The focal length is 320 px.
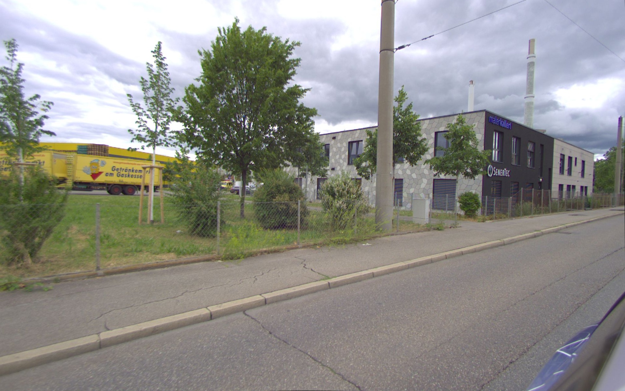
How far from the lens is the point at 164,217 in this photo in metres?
12.0

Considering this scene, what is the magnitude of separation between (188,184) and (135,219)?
11.1 feet

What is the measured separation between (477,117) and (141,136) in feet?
76.5

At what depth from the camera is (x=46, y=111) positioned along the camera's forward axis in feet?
34.7

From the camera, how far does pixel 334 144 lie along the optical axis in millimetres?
36425

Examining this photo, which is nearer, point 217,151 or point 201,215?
point 201,215

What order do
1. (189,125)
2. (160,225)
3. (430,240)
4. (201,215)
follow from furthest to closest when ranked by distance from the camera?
(189,125), (160,225), (430,240), (201,215)

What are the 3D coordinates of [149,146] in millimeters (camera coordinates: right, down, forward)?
(-4873, -1352, 9945)

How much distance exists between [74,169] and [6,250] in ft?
104

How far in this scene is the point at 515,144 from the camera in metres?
28.3

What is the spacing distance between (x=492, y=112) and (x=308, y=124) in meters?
16.4

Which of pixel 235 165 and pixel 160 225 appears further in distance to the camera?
pixel 235 165

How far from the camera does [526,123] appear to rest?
94.9ft

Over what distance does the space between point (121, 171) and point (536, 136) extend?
43.1m

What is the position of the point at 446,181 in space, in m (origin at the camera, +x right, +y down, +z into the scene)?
(11.29, -0.83, 26.46)

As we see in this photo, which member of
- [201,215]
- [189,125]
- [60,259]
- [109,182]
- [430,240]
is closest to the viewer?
[60,259]

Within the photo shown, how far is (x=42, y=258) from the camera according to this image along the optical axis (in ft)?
19.4

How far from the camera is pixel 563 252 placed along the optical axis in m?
8.31

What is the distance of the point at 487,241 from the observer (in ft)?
29.3

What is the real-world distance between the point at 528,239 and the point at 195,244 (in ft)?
34.6

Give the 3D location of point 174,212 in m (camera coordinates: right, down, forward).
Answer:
(-3.46, 0.52, 8.37)

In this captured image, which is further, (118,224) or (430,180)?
(430,180)

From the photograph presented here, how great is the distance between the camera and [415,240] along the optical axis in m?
8.95
